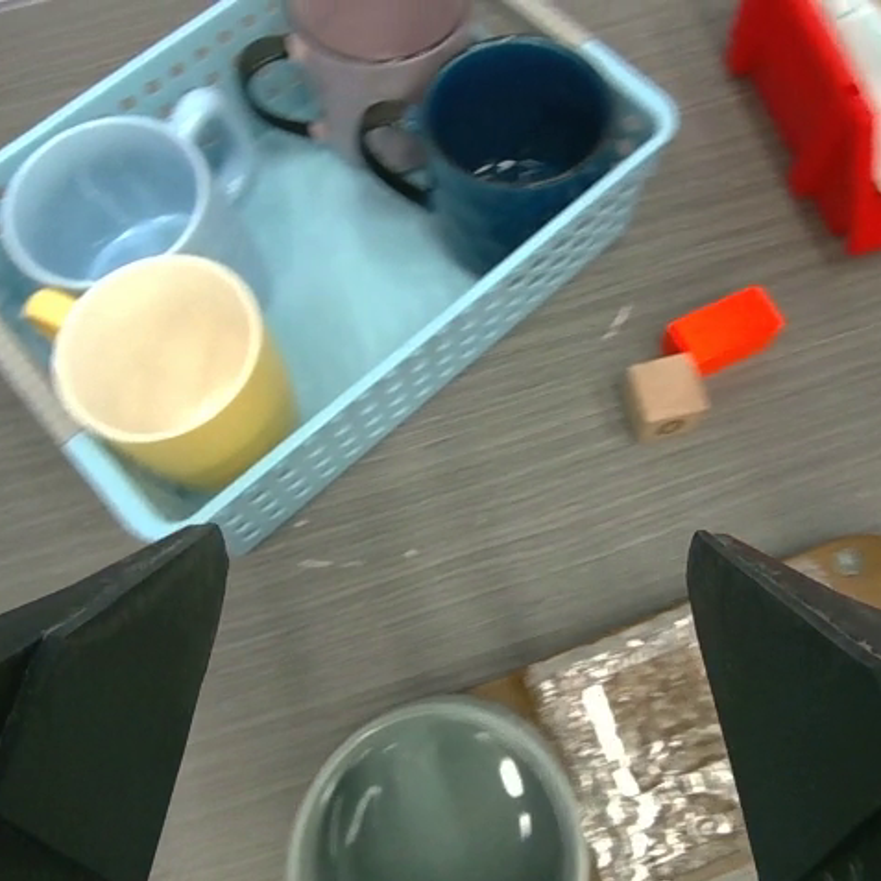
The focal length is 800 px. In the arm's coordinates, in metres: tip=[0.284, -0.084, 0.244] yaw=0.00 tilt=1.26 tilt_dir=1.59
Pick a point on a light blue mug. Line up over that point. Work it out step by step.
Light blue mug: pixel (126, 189)
Spot straight below the gripper: (476, 677)
Gap right in the image: about -0.168 m
Gap up in the image: about 0.222 m
Image right, in the arm's axes = (cos(yaw), sin(yaw)) = (cos(0.00), sin(0.00)) = (1.000, 0.000)
Image up, in the arm's axes = (-sin(yaw), cos(yaw)) = (0.000, 1.000)
Move = gap right * image right + gap up * image up = -0.168 * (1.000, 0.000) + 0.222 * (0.000, 1.000) = (-0.168, 0.222) m
New position = tip + move = (0.284, -0.084) + (-0.168, 0.222) = (0.116, 0.138) m
Length of the move = sqrt((-0.168)^2 + 0.222^2) = 0.278 m
Already lined up (within 0.02 m)? 0.278 >= 0.02, so no
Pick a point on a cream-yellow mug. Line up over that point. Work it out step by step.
Cream-yellow mug: pixel (165, 368)
Spot straight below the gripper: (476, 677)
Gap right in the image: about -0.120 m
Gap up in the image: about 0.107 m
Image right, in the arm's axes = (cos(yaw), sin(yaw)) = (cos(0.00), sin(0.00)) = (1.000, 0.000)
Image up, in the arm's axes = (-sin(yaw), cos(yaw)) = (0.000, 1.000)
Move = gap right * image right + gap up * image up = -0.120 * (1.000, 0.000) + 0.107 * (0.000, 1.000) = (-0.120, 0.107) m
New position = tip + move = (0.284, -0.084) + (-0.120, 0.107) = (0.164, 0.023) m
Length of the move = sqrt((-0.120)^2 + 0.107^2) = 0.161 m
Already lined up (within 0.02 m)? 0.161 >= 0.02, so no
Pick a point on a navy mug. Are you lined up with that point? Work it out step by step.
Navy mug: pixel (508, 120)
Spot straight below the gripper: (476, 677)
Gap right in the image: about 0.019 m
Gap up in the image: about 0.265 m
Image right, in the arm's axes = (cos(yaw), sin(yaw)) = (cos(0.00), sin(0.00)) = (1.000, 0.000)
Image up, in the arm's axes = (-sin(yaw), cos(yaw)) = (0.000, 1.000)
Move = gap right * image right + gap up * image up = 0.019 * (1.000, 0.000) + 0.265 * (0.000, 1.000) = (0.019, 0.265) m
New position = tip + move = (0.284, -0.084) + (0.019, 0.265) = (0.303, 0.181) m
Length of the move = sqrt(0.019^2 + 0.265^2) = 0.266 m
Lined up (within 0.02 m)? 0.266 >= 0.02, so no
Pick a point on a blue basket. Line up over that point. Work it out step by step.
Blue basket: pixel (383, 318)
Spot straight below the gripper: (476, 677)
Gap right in the image: about -0.048 m
Gap up in the image: about 0.181 m
Image right, in the arm's axes = (cos(yaw), sin(yaw)) = (cos(0.00), sin(0.00)) = (1.000, 0.000)
Image up, in the arm's axes = (-sin(yaw), cos(yaw)) = (0.000, 1.000)
Move = gap right * image right + gap up * image up = -0.048 * (1.000, 0.000) + 0.181 * (0.000, 1.000) = (-0.048, 0.181) m
New position = tip + move = (0.284, -0.084) + (-0.048, 0.181) = (0.236, 0.097) m
Length of the move = sqrt((-0.048)^2 + 0.181^2) = 0.187 m
Already lined up (within 0.02 m)? 0.187 >= 0.02, so no
